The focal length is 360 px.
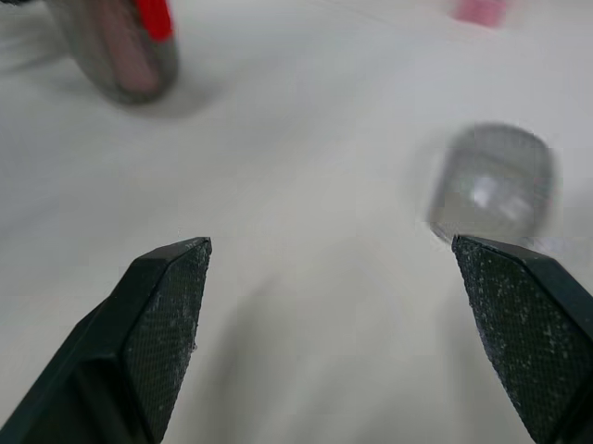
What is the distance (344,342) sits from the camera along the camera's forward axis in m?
0.12

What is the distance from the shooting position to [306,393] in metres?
0.11

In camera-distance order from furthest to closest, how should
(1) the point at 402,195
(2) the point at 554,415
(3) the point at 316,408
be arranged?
1. (1) the point at 402,195
2. (3) the point at 316,408
3. (2) the point at 554,415

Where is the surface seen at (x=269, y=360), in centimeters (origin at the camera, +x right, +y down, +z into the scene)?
(-0.9, 4.3, 11.3)

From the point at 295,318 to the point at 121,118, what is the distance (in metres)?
0.17

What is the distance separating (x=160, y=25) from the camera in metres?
0.19

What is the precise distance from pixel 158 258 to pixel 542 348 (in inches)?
2.97

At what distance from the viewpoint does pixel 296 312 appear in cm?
12.4

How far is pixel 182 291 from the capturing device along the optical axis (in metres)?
0.08

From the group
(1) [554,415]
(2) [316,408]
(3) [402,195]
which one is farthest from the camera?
(3) [402,195]

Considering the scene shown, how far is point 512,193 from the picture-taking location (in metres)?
0.16

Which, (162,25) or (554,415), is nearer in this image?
(554,415)

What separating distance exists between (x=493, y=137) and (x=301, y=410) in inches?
6.32

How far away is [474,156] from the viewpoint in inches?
6.88

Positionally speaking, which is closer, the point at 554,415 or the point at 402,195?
the point at 554,415

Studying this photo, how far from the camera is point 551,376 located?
62 millimetres

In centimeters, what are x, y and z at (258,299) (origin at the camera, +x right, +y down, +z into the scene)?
(-1.4, 2.7, 12.7)

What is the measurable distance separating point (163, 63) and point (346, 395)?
0.660 ft

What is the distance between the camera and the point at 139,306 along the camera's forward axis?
0.06 meters

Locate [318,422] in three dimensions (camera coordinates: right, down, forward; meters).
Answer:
(0.006, 0.056, 0.101)

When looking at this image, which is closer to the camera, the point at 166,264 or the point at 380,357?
the point at 166,264
